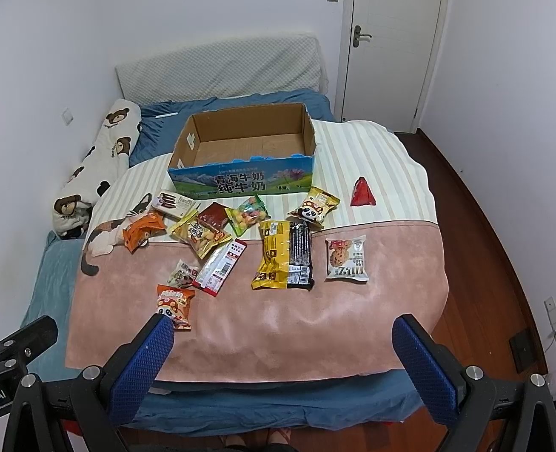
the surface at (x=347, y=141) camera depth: 71.2 centimeters
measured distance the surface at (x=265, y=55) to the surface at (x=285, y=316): 178.8 centimeters
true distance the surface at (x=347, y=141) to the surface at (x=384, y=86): 166.0 centimeters
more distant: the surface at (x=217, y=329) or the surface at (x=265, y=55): the surface at (x=265, y=55)
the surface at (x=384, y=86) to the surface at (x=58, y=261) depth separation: 104.2 centimeters
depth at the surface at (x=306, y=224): 56.1 centimeters
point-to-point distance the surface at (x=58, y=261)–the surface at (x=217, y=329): 91.6 centimeters
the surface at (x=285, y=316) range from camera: 47.2 centimeters
